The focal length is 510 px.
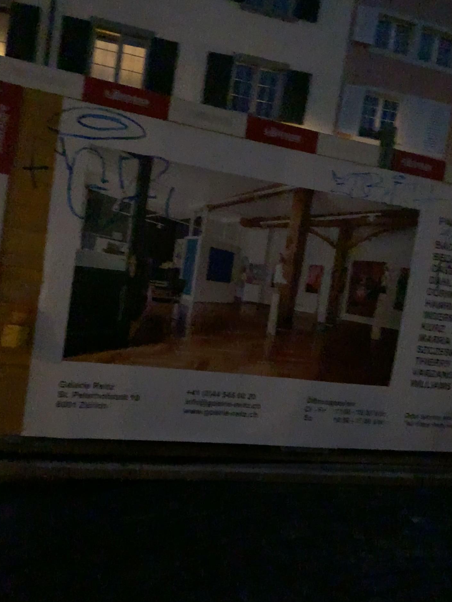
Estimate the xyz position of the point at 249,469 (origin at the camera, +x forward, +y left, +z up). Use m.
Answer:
(3.36, -0.16, -1.11)

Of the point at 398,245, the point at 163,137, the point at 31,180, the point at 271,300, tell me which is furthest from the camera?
the point at 398,245

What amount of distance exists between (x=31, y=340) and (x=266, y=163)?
6.02 ft

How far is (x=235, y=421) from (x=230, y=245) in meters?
1.19

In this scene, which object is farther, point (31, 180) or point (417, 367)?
point (417, 367)

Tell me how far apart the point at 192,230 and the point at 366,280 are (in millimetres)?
1304

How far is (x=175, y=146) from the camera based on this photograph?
10.2ft

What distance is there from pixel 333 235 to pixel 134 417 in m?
1.79

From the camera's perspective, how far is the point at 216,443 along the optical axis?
3447mm

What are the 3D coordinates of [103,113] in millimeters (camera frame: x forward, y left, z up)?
(3049, 740, 1135)

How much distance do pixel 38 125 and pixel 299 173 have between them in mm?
1645

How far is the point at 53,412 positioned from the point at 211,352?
3.42 feet

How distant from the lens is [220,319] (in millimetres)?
3328

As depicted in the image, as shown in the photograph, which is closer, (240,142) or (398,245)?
(240,142)

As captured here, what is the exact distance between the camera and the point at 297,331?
137 inches

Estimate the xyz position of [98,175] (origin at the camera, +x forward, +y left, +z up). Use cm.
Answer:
(301, 76, 75)

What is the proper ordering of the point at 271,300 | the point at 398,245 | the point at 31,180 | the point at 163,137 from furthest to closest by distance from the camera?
the point at 398,245
the point at 271,300
the point at 163,137
the point at 31,180

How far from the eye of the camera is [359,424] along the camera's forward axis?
3.72 m

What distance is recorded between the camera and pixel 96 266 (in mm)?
3052

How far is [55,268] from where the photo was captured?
2.99 metres

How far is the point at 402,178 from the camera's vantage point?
3597mm

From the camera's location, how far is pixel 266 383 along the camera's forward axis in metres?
3.45

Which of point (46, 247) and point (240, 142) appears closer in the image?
point (46, 247)
